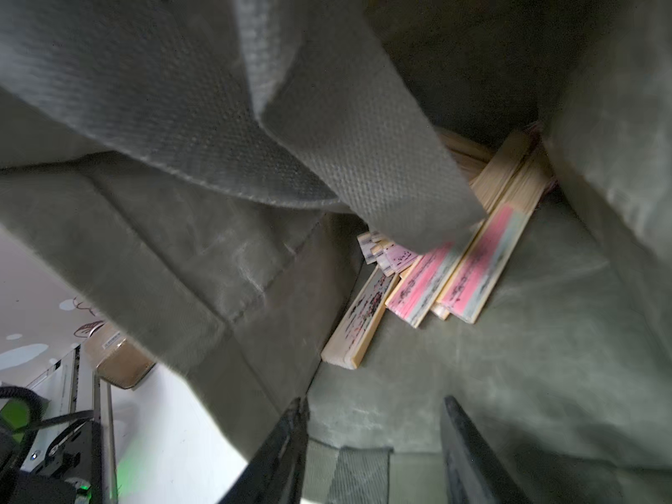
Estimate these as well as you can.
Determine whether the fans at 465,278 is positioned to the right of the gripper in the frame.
yes
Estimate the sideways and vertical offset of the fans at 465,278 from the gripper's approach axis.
right: 7.7 cm and down: 3.9 cm
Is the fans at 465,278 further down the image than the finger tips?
no
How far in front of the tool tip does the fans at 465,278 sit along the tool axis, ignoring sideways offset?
14.1 cm
